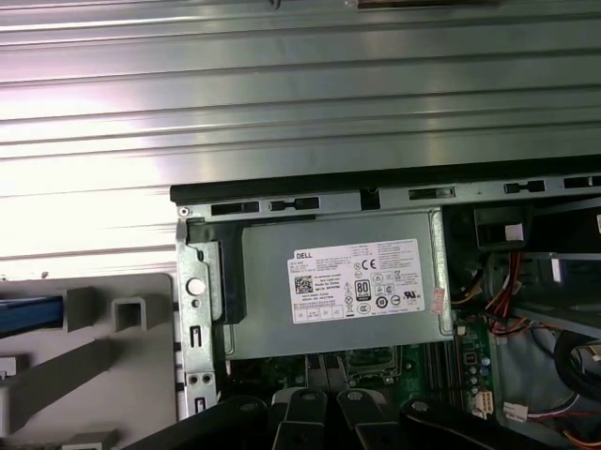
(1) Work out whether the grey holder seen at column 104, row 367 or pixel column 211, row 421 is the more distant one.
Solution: the grey holder seen at column 104, row 367
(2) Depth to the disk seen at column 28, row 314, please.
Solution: approximately 28.8 cm
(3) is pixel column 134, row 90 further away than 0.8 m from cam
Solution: no
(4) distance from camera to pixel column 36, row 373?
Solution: approximately 25.6 cm
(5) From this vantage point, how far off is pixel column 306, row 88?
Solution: approximately 38.6 cm
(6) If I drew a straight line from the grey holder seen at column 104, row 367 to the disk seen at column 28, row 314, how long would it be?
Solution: approximately 9.5 cm
